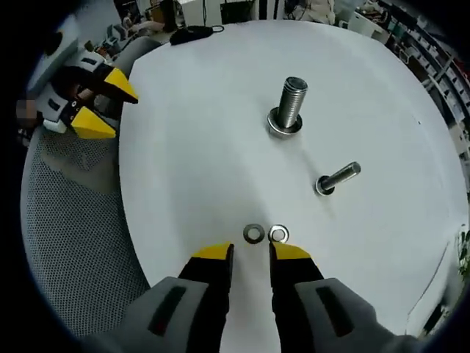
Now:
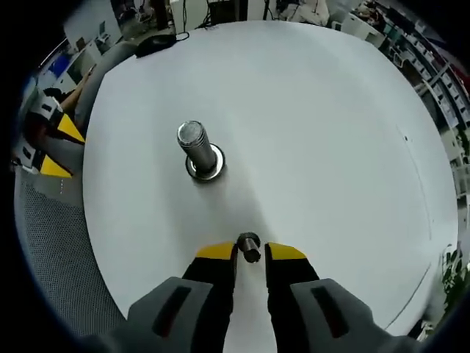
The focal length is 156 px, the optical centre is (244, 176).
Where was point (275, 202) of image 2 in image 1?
[340, 159]
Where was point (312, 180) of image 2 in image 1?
[361, 145]
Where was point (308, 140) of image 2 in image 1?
[352, 115]
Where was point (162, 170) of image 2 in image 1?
[235, 130]
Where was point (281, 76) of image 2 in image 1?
[321, 67]
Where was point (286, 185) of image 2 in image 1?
[345, 147]
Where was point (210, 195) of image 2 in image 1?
[288, 151]
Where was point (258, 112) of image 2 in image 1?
[313, 91]
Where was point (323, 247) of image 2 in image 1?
[377, 200]
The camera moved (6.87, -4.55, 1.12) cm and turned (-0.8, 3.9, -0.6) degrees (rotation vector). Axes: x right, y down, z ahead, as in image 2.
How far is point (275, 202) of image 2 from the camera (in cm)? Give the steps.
In image 1: (340, 159)
Lens distortion: too large to triangulate
Estimated depth: about 14.7 cm
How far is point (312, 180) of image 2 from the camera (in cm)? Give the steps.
In image 1: (361, 145)
Lens distortion: too large to triangulate
Estimated depth: about 15.5 cm
